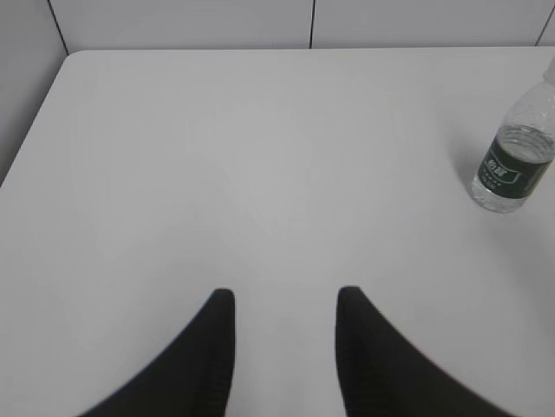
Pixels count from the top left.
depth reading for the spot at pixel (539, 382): 35.1 cm.
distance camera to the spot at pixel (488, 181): 45.8 cm.
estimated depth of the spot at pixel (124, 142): 54.7 cm.
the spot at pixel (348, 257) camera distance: 43.1 cm.
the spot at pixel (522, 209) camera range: 47.7 cm.
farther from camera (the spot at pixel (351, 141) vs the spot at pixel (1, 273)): The spot at pixel (351, 141).
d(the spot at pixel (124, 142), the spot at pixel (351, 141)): 29.2 cm.
